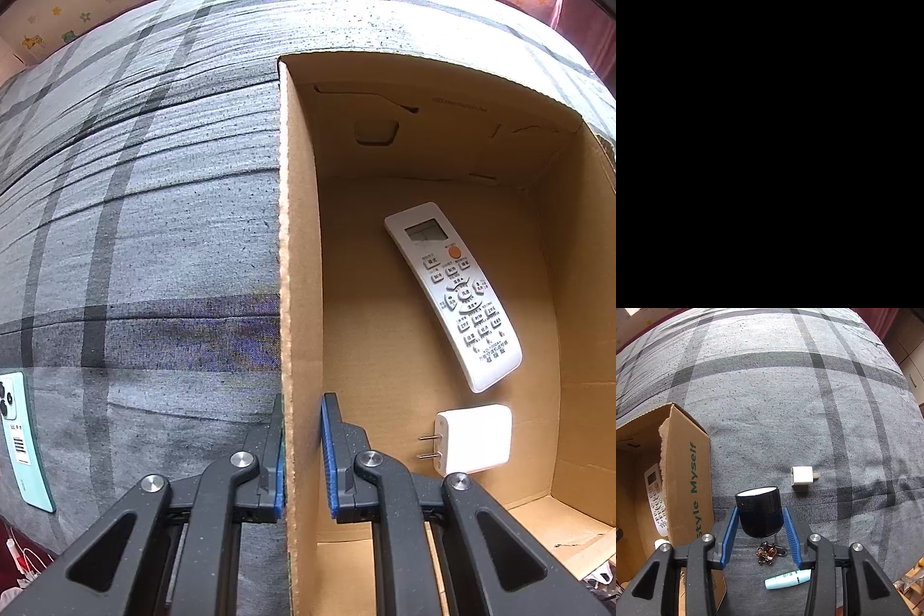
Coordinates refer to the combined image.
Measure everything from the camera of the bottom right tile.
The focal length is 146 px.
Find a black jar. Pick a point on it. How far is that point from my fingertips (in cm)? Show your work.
Where the fingertips would meet: pixel (762, 512), depth ≈ 12.9 cm
Black jar: pixel (759, 512), depth ≈ 11.2 cm
Forward = object depth - fingertip depth = 11.2 - 12.9 = -1.7 cm
Right of the fingertips ≈ -0.2 cm
Down from the fingertips ≈ -0.5 cm
Total distance = sqrt(forward^2 + right^2 + down^2) = sqrt((-1.7)^2 + (-0.2)^2 + (-0.5)^2) = 1.8 cm
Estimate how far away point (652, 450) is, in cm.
24.2
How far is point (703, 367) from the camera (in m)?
0.249
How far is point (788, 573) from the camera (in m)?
0.204
